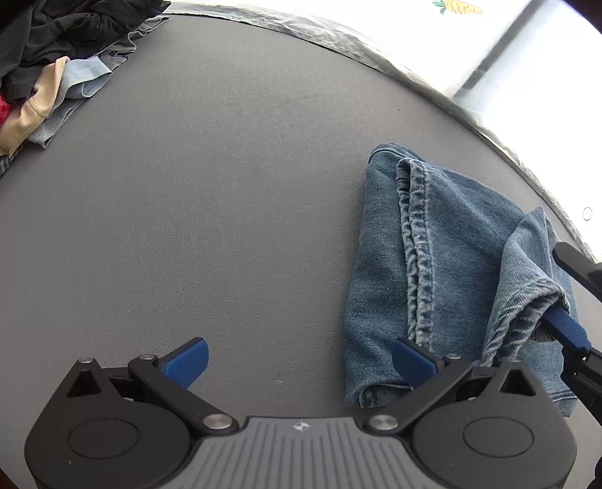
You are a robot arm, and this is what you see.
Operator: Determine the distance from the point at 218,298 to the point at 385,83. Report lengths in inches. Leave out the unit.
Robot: 14.7
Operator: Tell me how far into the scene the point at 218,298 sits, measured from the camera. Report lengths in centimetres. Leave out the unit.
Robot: 19.3
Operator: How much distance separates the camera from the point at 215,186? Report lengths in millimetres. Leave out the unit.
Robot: 220
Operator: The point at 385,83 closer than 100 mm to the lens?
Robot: No
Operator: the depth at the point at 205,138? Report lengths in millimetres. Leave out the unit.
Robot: 233
